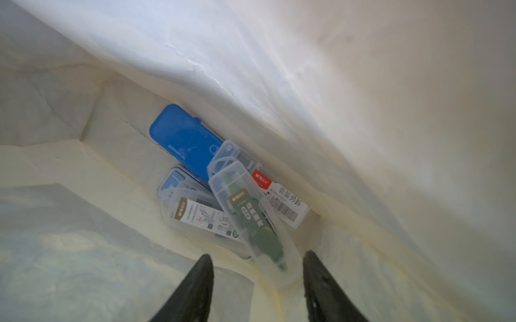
**What is the blue case at [178, 131]'s position relative to the fingertips, in the tool frame?
A) left: 9.7 cm, up: 1.9 cm, forward: 14.7 cm B) right: 9.7 cm, up: 1.9 cm, forward: 14.7 cm**
A)

